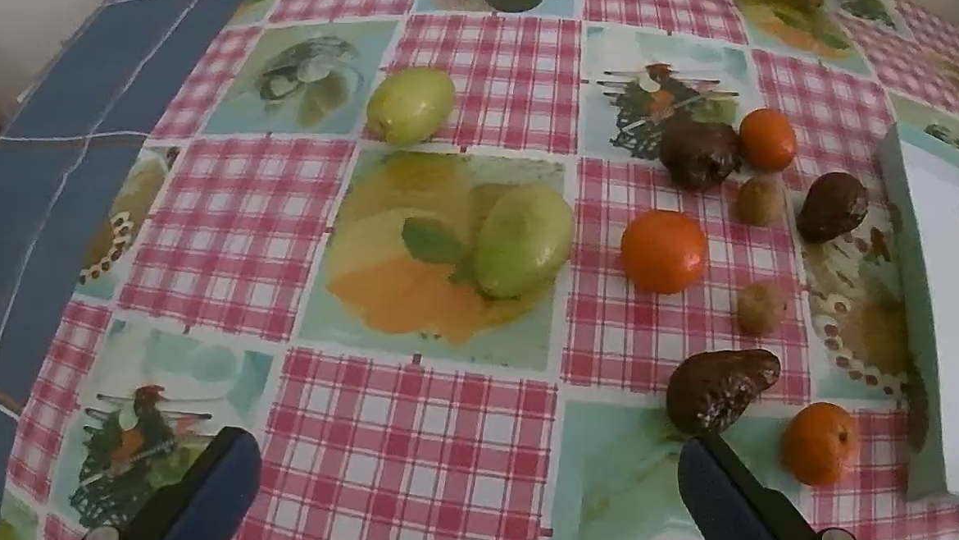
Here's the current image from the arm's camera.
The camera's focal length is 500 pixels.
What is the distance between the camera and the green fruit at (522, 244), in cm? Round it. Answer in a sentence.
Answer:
The camera is separated from the green fruit at (522, 244) by 20cm.
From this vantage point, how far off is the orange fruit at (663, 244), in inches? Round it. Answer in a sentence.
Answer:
Relative to the camera, the orange fruit at (663, 244) sits at a depth of 8in.
